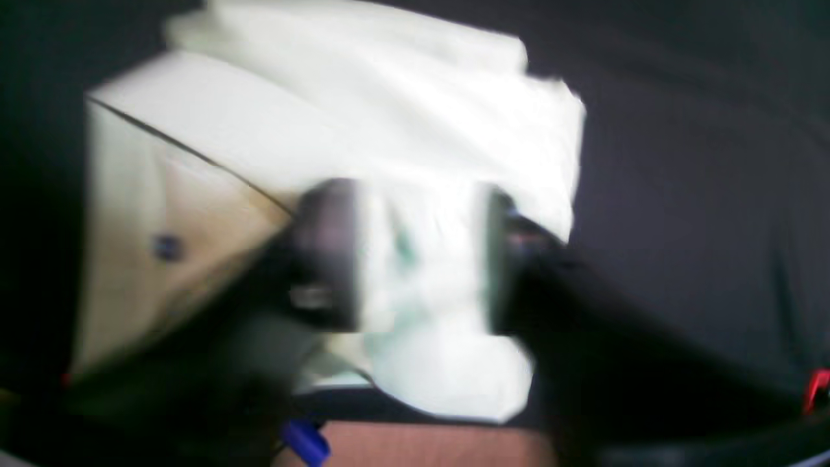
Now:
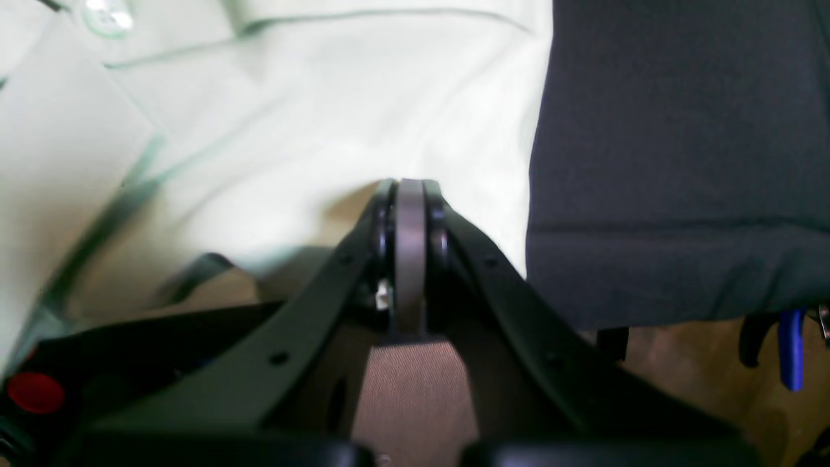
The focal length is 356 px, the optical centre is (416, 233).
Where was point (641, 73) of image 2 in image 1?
[624, 272]
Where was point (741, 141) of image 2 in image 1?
[692, 323]
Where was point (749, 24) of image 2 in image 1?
[701, 247]
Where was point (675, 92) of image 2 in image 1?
[646, 286]
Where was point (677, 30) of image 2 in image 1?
[651, 248]
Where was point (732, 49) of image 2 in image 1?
[688, 262]
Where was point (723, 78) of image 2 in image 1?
[681, 280]
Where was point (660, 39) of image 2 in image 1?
[639, 252]
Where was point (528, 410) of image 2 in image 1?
on the gripper
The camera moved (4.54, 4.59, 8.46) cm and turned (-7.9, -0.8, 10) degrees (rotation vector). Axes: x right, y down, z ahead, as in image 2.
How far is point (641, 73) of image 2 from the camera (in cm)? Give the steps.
Same point in image 1: (624, 272)
Lens distortion: small
With the camera's turn undone = (624, 272) rotated by (7.9, 0.8, -10) degrees = (630, 186)
Shift in y = 186 - 73 = 113 px
Pixels from centre = 186 - 233 = -47 px
Depth = (focal length · move down - pixels from centre · move ahead) / shift = (356 · 4.59 - (-47) · 8.46) / 113 = (1634.04 - (-397.62)) / 113 = 2031.66 / 113 = 18.0 cm
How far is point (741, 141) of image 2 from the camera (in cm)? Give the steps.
Same point in image 1: (692, 323)
Lens distortion: small
With the camera's turn undone = (692, 323) rotated by (7.9, 0.8, -10) degrees = (703, 224)
Shift in y = 224 - 141 = 83 px
Pixels from centre = 224 - 233 = -9 px
Depth = (focal length · move down - pixels from centre · move ahead) / shift = (356 · 4.59 - (-9) · 8.46) / 83 = (1634.04 - (-76.14)) / 83 = 1710.18 / 83 = 20.6 cm
